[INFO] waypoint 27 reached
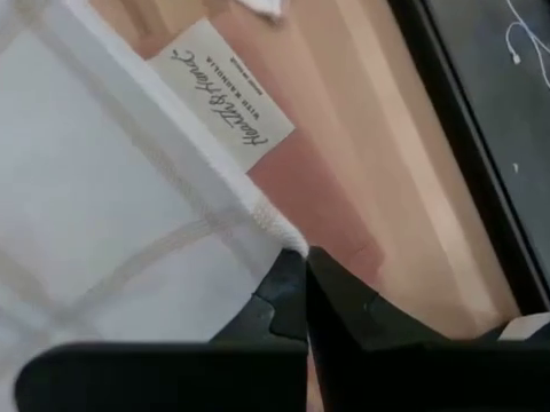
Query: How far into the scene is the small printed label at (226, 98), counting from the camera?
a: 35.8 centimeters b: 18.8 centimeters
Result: b
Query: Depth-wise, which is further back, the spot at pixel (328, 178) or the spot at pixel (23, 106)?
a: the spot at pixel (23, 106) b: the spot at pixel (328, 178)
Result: b
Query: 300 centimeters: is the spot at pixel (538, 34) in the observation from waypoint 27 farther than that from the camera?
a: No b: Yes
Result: a
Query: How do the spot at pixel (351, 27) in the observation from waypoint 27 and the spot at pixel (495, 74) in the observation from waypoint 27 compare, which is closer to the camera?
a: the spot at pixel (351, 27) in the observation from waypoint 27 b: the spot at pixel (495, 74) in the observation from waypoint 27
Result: a
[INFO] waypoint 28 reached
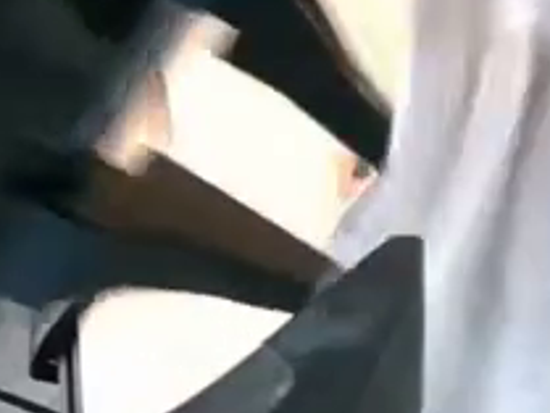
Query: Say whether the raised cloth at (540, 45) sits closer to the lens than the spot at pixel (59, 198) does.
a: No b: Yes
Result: a
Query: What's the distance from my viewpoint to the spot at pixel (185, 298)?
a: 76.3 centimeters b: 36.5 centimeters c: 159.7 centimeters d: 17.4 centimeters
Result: b
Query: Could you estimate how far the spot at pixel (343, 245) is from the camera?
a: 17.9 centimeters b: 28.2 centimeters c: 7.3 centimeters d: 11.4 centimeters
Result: b
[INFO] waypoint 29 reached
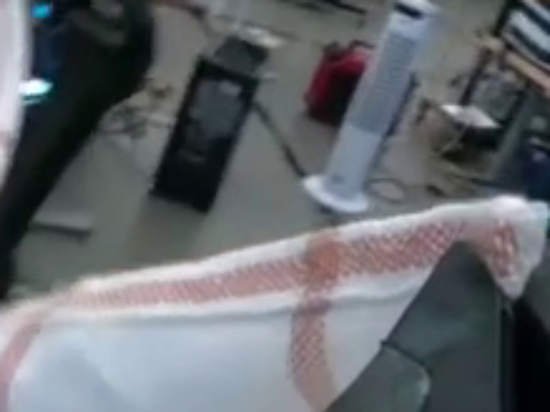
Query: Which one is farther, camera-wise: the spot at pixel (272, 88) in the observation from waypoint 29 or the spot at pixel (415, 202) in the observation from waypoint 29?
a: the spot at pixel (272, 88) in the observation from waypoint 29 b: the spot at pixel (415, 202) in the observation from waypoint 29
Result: a
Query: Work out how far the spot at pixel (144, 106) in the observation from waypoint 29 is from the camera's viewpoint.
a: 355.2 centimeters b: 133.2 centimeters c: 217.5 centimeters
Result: a
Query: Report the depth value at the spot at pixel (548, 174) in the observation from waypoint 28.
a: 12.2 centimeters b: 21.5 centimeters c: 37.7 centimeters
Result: b
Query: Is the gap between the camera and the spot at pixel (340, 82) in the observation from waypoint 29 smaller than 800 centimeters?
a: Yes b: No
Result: a
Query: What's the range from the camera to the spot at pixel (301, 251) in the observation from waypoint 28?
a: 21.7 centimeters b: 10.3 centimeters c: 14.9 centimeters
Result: a
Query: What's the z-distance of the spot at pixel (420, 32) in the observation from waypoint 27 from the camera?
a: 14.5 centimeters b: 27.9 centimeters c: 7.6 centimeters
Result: b
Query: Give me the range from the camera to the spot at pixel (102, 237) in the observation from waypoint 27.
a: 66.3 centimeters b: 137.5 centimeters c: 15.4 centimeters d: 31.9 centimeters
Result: c
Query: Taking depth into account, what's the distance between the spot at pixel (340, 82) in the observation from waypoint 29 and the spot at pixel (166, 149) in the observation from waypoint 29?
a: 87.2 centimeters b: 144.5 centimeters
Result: b
